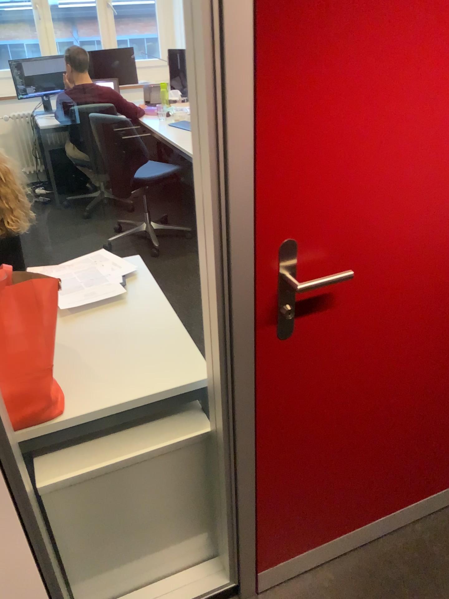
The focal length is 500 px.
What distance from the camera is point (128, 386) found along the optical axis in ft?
4.03

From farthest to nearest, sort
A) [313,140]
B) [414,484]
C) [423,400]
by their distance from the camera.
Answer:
1. [414,484]
2. [423,400]
3. [313,140]

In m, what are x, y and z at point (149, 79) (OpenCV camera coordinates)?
(-0.73, -2.10, 4.88)

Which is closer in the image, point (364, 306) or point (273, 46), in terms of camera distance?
point (273, 46)

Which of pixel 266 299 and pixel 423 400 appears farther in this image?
pixel 423 400

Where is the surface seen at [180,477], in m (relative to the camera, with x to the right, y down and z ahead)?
(-0.11, 0.48, 1.30)

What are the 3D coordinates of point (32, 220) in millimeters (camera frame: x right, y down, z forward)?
(-1546, -592, 4012)

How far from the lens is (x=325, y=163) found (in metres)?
0.92

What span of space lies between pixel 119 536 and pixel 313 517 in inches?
21.9

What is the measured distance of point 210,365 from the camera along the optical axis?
1.08 metres

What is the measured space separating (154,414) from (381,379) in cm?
59

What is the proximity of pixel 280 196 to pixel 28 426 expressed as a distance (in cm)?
75

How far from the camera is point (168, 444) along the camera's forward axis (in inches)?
48.5

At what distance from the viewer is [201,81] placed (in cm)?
79

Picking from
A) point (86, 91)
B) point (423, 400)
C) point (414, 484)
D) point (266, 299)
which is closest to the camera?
point (266, 299)

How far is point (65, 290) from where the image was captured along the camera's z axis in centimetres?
162

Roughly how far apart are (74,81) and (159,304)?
3.09m

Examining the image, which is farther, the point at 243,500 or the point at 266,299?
the point at 243,500

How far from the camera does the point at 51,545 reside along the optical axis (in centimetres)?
121

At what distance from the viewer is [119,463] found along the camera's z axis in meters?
1.19

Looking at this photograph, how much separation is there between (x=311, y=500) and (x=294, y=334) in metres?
0.59

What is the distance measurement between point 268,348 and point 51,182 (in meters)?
3.86

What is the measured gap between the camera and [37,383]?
110cm
